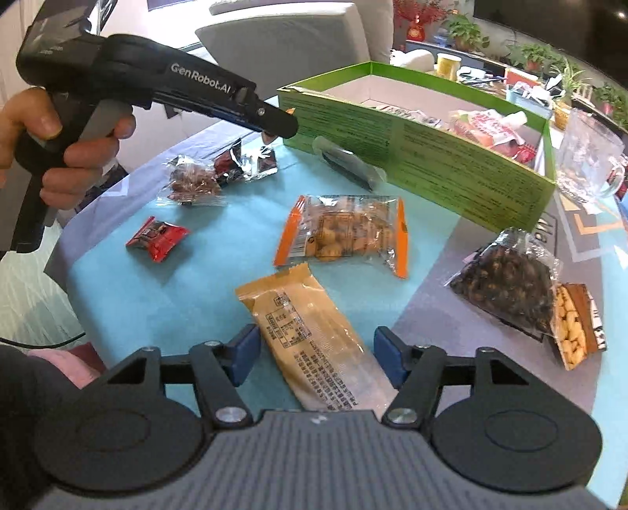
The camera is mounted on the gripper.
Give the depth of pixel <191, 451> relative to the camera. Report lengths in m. 0.042 meters
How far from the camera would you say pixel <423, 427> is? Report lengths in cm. 5.3 centimeters
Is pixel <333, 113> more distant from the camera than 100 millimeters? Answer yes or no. yes
